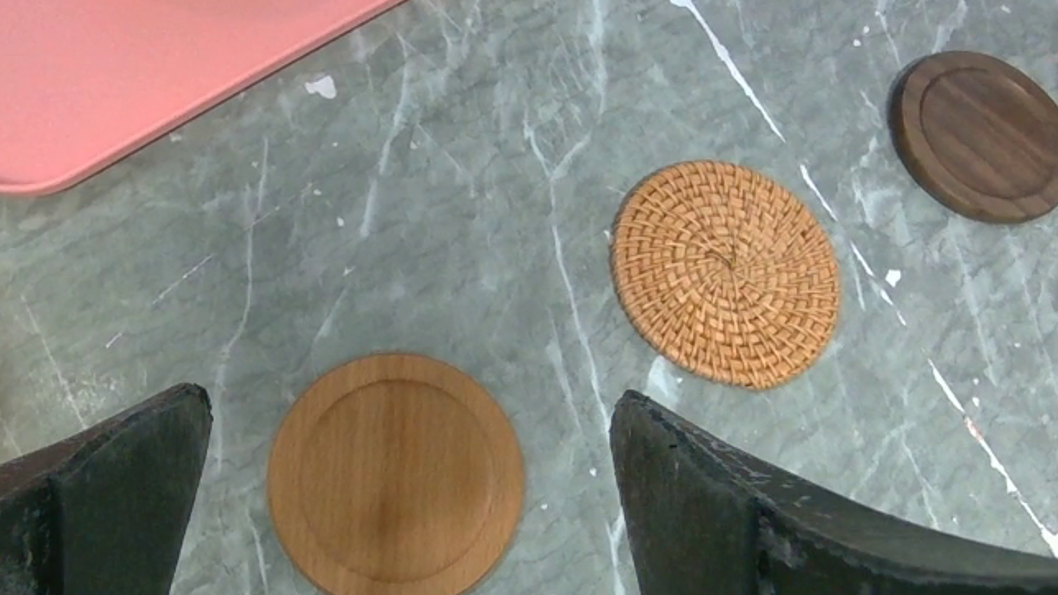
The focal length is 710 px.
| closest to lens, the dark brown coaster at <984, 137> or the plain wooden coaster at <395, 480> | plain wooden coaster |
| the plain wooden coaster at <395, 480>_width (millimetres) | 90 |
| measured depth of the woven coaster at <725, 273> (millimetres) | 290 |
